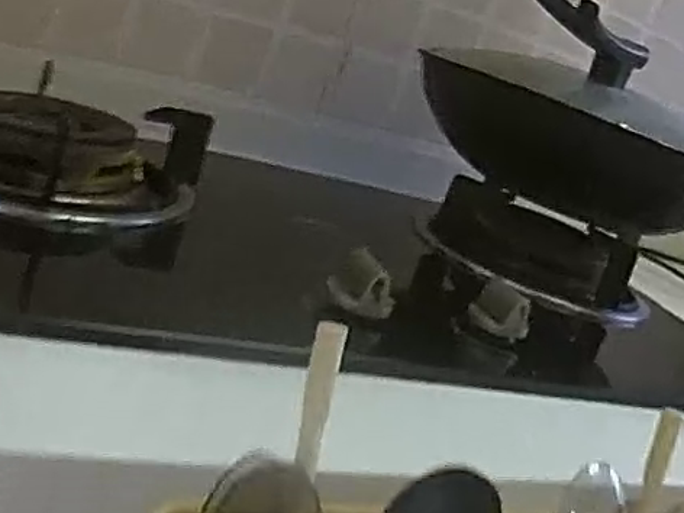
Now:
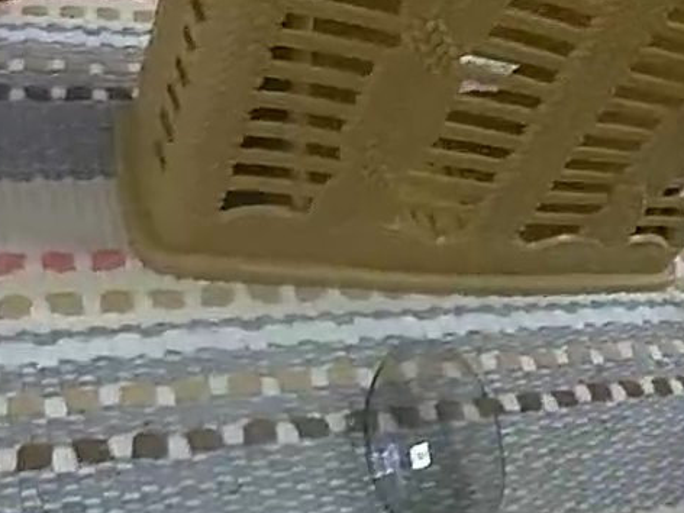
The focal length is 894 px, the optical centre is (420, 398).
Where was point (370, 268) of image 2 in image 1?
out of view
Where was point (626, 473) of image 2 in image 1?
out of view
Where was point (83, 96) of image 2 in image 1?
out of view
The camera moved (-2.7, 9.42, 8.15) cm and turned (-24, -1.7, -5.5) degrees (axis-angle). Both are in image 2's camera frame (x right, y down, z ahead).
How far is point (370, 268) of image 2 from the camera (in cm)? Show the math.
In image 1: out of view, so can't triangulate
Depth by eye ~ 23.9 cm
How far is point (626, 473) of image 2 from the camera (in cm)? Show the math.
In image 1: out of view, so can't triangulate
Depth by eye ~ 24.1 cm
